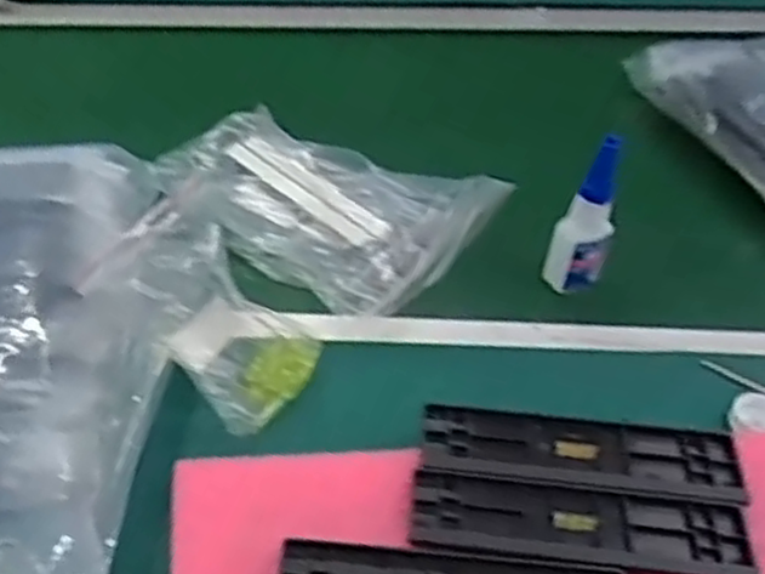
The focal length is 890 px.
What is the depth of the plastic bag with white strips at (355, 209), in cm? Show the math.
Opposite edges: (154, 164), (458, 257)
Actual size ≈ 22.5 cm
Size in pixels = √((458 − 154)² + (257 − 164)²) = 318 px
Depth = focal length × actual size / size in pixels = 890 × 22.5 / 318 = 63.0 cm
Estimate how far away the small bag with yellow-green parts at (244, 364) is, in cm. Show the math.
Opposite edges: (203, 306), (292, 401)
Actual size ≈ 7.7 cm
Size in pixels = √((292 − 203)² + (401 − 306)²) = 130 px
Depth = focal length × actual size / size in pixels = 890 × 7.7 / 130 = 52.7 cm
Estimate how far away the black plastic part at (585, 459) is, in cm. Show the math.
Opposite edges: (421, 431), (740, 470)
Actual size ≈ 16.7 cm
Size in pixels = √((740 − 421)² + (470 − 431)²) = 321 px
Depth = focal length × actual size / size in pixels = 890 × 16.7 / 321 = 46.3 cm
